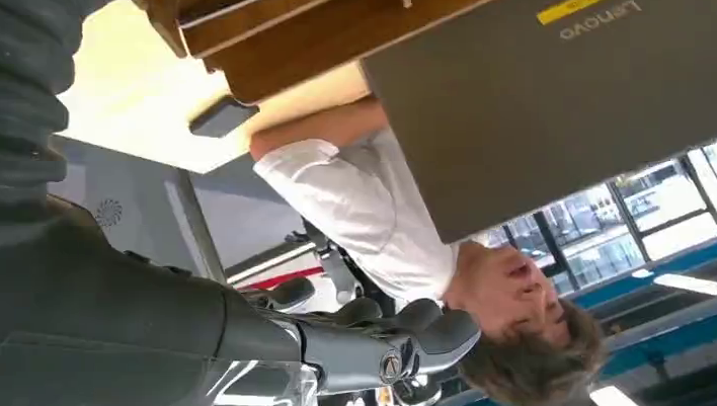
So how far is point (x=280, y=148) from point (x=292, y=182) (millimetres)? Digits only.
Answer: 54
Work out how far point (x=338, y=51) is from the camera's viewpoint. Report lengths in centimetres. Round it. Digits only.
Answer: 23
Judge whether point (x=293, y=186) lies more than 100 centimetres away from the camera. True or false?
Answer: False.
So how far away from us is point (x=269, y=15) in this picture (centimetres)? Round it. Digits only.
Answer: 19
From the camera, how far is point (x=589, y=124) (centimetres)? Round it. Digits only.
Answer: 32
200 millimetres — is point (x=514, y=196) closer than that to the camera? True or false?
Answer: False.
